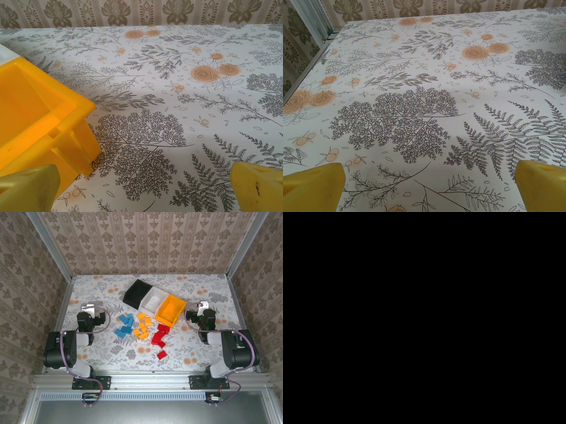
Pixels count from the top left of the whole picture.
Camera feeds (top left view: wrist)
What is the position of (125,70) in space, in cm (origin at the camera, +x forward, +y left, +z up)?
(28.5, 2.9, 5.8)

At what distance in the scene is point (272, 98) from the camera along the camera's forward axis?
226mm

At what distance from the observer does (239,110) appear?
0.711 ft

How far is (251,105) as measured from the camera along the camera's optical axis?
22.1cm

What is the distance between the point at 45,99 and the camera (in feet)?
0.64

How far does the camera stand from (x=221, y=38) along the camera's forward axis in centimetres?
33.4

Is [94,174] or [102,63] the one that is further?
[102,63]

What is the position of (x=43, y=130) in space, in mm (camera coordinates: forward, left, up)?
(210, 121, -30)

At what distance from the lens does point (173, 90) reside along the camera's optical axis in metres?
0.25

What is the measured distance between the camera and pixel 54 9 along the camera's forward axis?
0.40 metres

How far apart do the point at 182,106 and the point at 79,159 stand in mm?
139

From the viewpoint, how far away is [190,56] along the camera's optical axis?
30.1cm

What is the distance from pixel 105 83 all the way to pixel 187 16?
0.27m

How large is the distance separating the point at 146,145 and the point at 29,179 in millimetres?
131

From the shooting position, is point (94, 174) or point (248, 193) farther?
point (94, 174)

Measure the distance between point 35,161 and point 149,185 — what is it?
101 millimetres

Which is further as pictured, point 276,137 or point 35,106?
point 35,106
